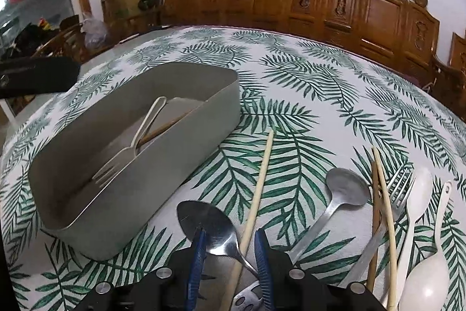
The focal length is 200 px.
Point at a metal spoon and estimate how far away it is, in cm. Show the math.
Location: (195, 214)
Edge pixels: (209, 253), (231, 222)
Size in pixels = sqrt((231 - 209)**2 + (253 - 222)**2) = 38 px
Physical size ~ 2.7 cm
Distance = focal length * physical size / size in pixels = 200 * 2.7 / 38 = 14.2 cm
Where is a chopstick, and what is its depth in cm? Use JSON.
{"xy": [390, 226], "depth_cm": 12.2}
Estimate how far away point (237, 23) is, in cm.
109.2
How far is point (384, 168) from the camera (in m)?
0.169
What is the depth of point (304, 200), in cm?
15.3
